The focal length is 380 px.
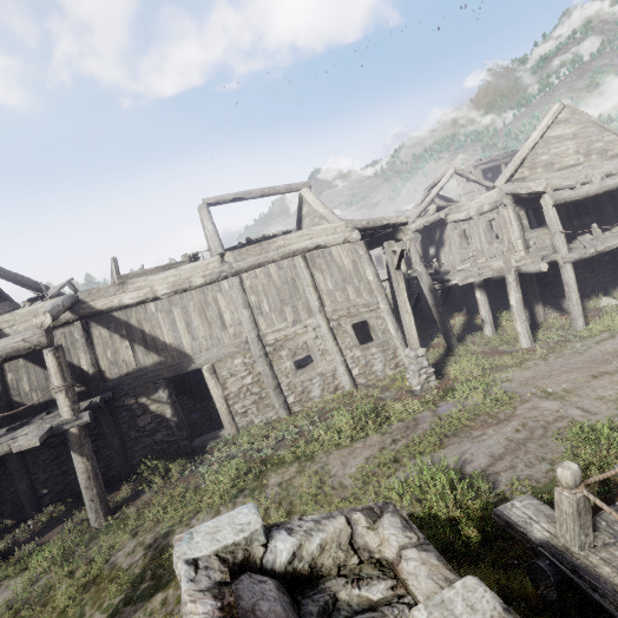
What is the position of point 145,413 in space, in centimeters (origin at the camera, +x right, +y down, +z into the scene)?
(-501, 319, 1224)

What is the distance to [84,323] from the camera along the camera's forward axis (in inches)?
466

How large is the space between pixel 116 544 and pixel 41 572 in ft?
4.72

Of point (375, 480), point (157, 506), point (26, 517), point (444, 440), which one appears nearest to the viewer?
point (375, 480)

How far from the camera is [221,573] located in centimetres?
206

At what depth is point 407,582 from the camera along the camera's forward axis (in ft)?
7.48

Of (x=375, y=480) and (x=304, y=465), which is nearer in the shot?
(x=375, y=480)

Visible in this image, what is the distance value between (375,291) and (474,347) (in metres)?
4.39

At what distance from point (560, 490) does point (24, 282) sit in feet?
64.0

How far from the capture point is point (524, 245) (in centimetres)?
1505

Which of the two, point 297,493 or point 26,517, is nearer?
point 297,493

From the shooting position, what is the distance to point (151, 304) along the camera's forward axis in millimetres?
12383

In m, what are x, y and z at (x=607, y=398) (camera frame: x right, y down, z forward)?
(6.87, 2.03, 8.39)

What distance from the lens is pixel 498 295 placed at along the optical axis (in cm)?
1732

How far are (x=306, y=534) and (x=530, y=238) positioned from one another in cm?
1680

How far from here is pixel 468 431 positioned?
875cm

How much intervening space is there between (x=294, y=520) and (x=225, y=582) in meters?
0.57

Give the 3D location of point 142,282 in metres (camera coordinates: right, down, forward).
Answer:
(-5.27, -0.88, 12.33)

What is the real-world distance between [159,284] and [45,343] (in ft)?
11.8

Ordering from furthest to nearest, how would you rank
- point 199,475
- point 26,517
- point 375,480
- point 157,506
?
point 26,517, point 199,475, point 157,506, point 375,480

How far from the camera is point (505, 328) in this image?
1585cm

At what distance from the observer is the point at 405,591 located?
222cm

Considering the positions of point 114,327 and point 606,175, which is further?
point 606,175
